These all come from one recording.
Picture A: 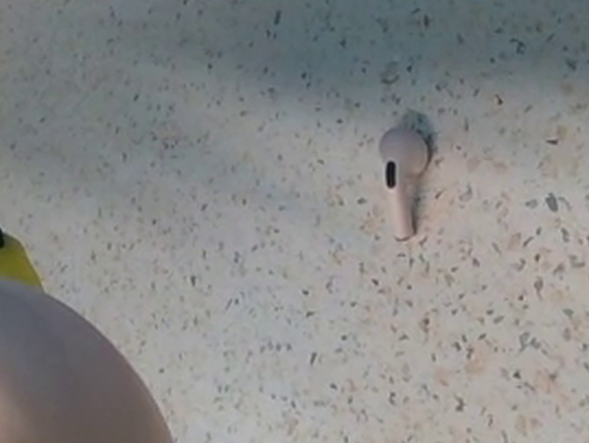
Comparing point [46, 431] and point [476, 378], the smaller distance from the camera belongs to point [46, 431].
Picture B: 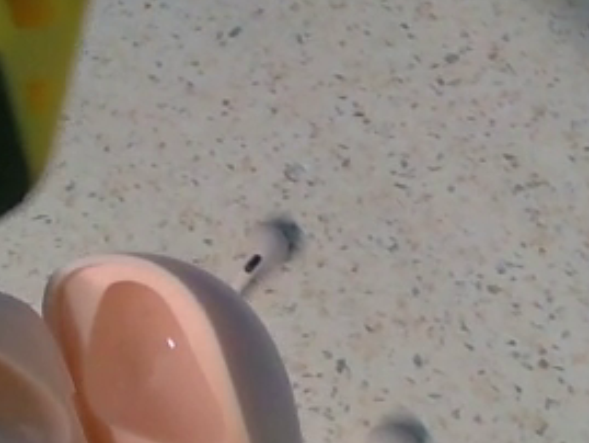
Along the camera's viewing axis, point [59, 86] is five inches out.
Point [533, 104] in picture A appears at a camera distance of nine inches.
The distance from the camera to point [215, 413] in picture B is three inches.
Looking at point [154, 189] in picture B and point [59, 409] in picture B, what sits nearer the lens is point [59, 409] in picture B.
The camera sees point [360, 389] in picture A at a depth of ten inches.
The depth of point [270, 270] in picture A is twelve inches.
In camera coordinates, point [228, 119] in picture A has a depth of thirteen inches.
